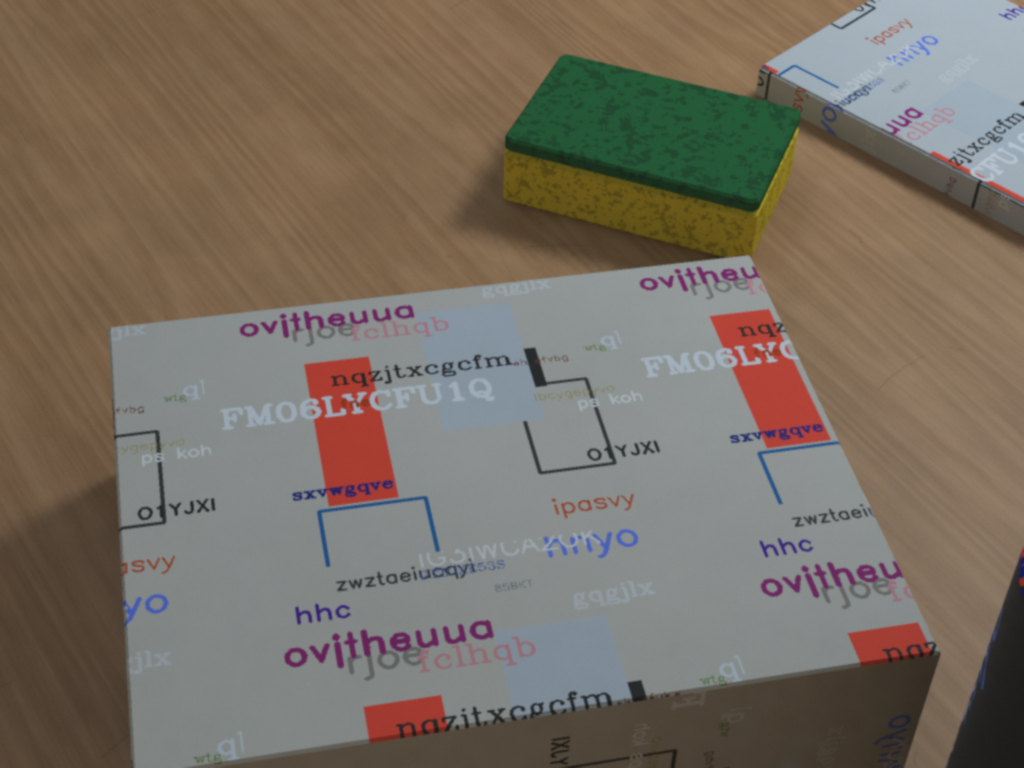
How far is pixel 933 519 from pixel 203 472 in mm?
238

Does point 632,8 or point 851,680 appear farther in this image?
point 632,8

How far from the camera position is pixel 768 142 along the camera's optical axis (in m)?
0.655

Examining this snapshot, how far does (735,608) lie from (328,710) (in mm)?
110

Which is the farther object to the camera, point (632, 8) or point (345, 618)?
point (632, 8)

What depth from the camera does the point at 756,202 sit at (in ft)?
2.065

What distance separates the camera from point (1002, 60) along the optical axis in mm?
734

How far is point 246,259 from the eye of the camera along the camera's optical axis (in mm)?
645

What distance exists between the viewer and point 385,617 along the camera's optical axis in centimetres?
44.5

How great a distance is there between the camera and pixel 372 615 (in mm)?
445

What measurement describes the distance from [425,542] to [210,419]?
7.9 centimetres

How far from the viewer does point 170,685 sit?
427 millimetres

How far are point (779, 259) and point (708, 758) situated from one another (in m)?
0.253

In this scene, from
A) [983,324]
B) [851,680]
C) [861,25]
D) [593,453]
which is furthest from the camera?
[861,25]

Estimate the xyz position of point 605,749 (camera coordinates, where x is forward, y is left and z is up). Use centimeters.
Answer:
(44.0, -2.4, -9.4)

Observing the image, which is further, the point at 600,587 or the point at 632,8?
the point at 632,8

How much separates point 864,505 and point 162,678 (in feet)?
0.645

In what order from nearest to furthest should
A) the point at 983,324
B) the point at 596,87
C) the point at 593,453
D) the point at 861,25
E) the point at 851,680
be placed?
the point at 851,680 → the point at 593,453 → the point at 983,324 → the point at 596,87 → the point at 861,25

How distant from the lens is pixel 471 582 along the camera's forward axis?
0.454 meters

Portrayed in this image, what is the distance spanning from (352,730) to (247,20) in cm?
43.3

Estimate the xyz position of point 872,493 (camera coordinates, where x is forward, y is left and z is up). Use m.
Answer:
(0.566, -0.119, -0.036)

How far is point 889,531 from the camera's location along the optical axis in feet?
1.816

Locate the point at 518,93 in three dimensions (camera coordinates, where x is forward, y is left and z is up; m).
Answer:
(0.730, -0.003, 0.124)
